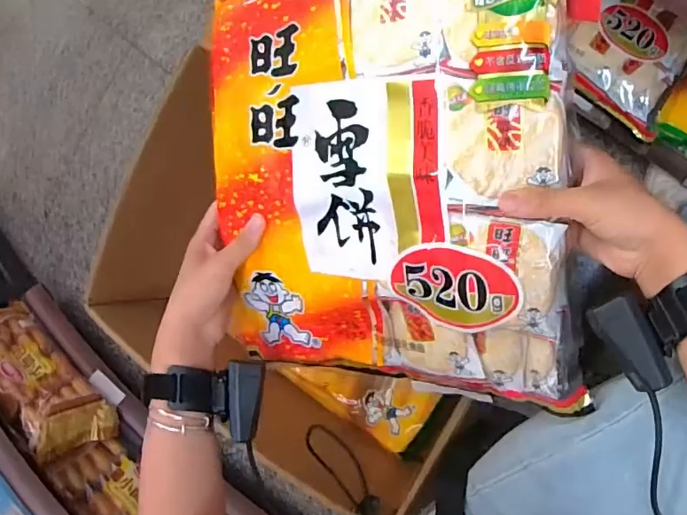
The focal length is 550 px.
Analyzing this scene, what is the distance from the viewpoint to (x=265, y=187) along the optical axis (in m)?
0.45

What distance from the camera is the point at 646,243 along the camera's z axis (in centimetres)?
30.7

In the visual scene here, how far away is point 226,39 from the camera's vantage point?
1.439 ft

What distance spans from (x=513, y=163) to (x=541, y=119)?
1.32 inches

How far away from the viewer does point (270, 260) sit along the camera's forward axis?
478mm

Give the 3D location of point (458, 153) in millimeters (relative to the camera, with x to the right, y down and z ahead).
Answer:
(73, -67, 345)

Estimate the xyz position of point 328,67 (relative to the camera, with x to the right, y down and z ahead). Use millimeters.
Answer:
(-17, -138, 390)

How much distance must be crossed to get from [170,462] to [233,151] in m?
0.26

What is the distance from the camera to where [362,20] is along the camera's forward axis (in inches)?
14.50

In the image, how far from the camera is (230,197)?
478 mm

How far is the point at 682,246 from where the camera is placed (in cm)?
29.7

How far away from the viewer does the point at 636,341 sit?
0.31m

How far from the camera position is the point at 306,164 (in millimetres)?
419

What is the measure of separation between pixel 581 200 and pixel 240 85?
0.29m

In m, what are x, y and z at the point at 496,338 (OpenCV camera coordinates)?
(0.116, 0.063, 0.407)
